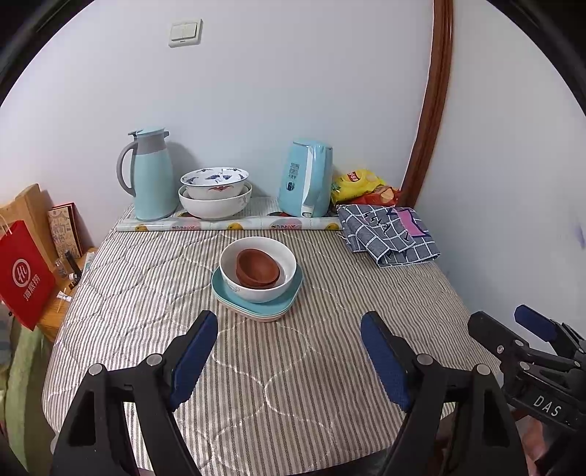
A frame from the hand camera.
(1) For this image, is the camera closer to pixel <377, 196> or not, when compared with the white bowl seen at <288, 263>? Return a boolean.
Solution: False
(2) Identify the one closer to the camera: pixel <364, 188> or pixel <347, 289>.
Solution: pixel <347, 289>
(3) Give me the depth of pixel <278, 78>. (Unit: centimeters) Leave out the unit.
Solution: 49.0
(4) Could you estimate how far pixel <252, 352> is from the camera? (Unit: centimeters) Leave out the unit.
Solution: 30.9
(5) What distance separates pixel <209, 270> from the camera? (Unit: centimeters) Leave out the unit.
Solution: 43.0
